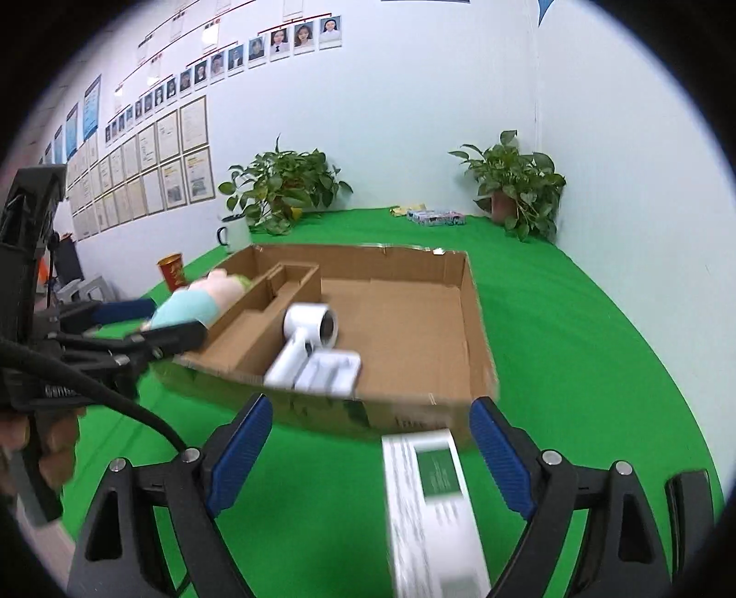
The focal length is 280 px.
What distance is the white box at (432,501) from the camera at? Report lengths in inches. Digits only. 6.7
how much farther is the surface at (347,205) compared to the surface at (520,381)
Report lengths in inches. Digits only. 36.0
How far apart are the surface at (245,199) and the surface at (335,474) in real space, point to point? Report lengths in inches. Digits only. 44.8
